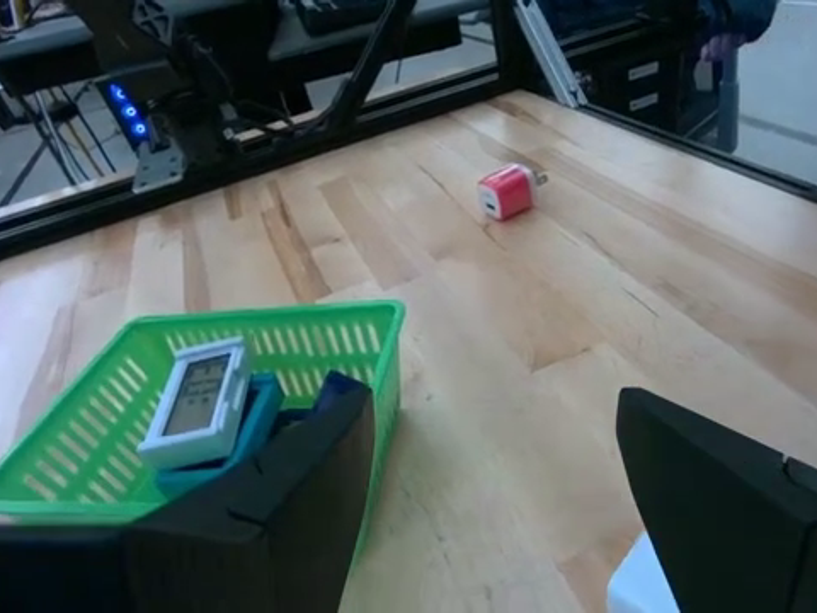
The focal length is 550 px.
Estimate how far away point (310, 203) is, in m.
0.50
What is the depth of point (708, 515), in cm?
7.6
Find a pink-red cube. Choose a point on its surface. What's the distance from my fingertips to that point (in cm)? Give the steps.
Where the fingertips would meet: pixel (500, 408), depth ~ 11.0 cm
Pink-red cube: pixel (508, 191), depth ~ 39.6 cm
Forward = object depth - fingertip depth = 39.6 - 11.0 = 28.6 cm
Right of the fingertips ~ 3.2 cm
Down from the fingertips ~ -10.5 cm
Straight-line distance = sqrt(forward**2 + right**2 + down**2) = sqrt(28.6**2 + 3.2**2 + (-10.5)**2) = 30.6 cm
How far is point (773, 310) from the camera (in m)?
0.28
